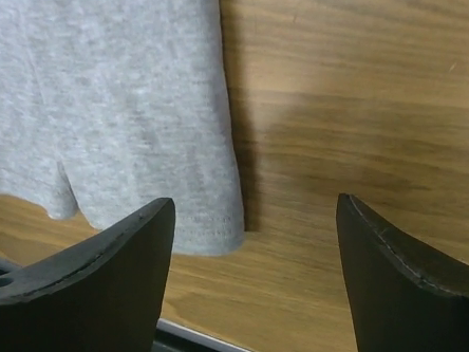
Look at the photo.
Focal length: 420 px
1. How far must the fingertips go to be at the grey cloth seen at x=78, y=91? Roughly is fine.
11 cm
